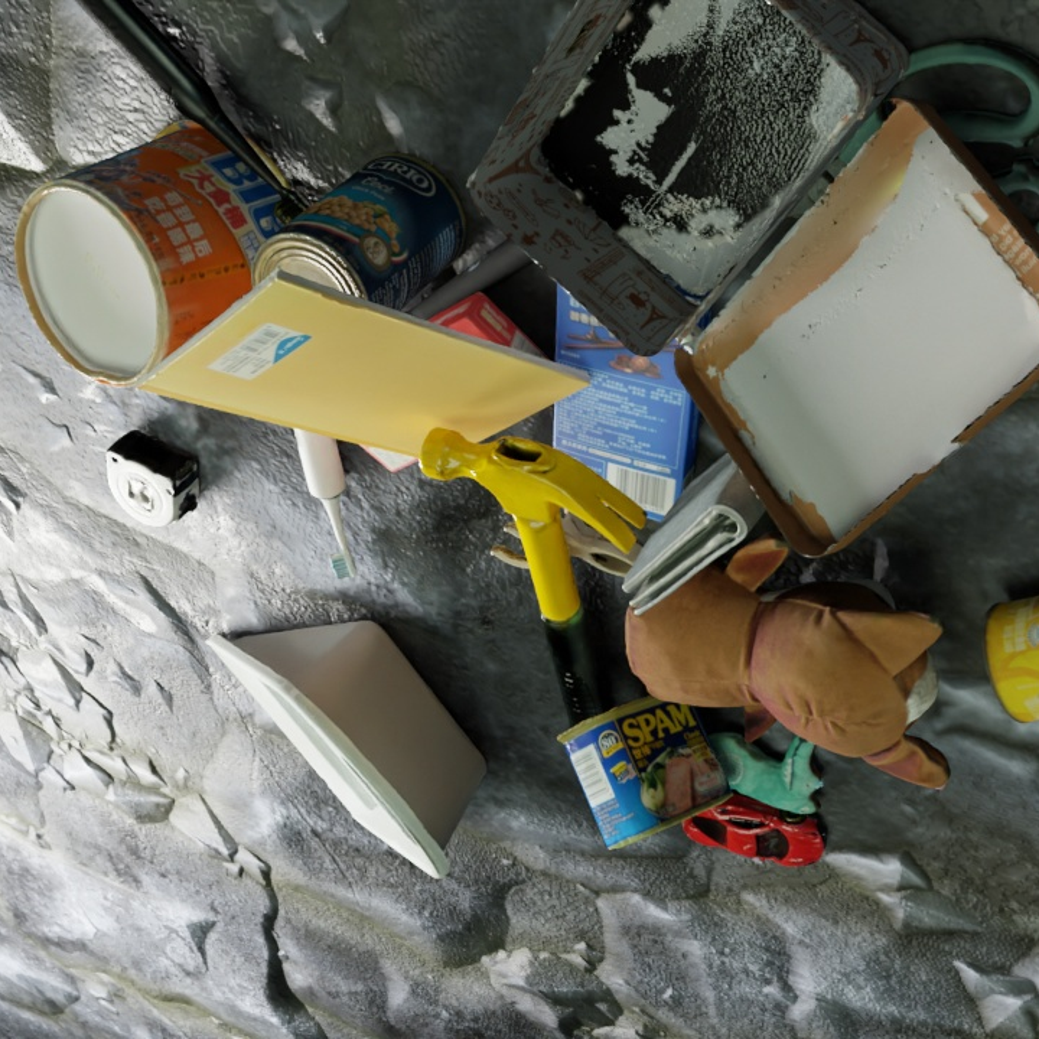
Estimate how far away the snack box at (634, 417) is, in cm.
77.0
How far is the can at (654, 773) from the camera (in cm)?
88.4
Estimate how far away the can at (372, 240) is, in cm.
73.7
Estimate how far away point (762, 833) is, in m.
0.942
